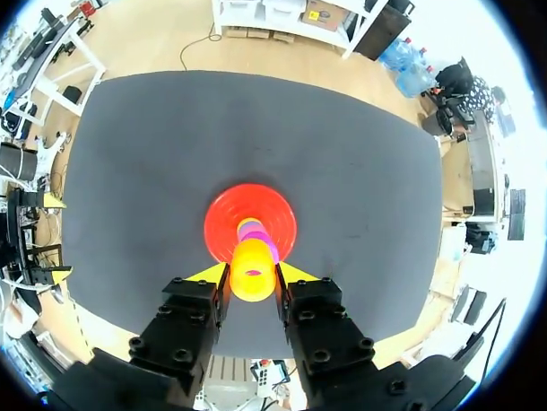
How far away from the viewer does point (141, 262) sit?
~317 millimeters.
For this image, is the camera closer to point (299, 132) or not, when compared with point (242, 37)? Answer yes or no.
Yes.
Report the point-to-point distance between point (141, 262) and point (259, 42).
~1593 millimeters.
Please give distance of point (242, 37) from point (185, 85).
~1288 millimeters.
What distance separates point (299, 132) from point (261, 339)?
~467 millimeters.
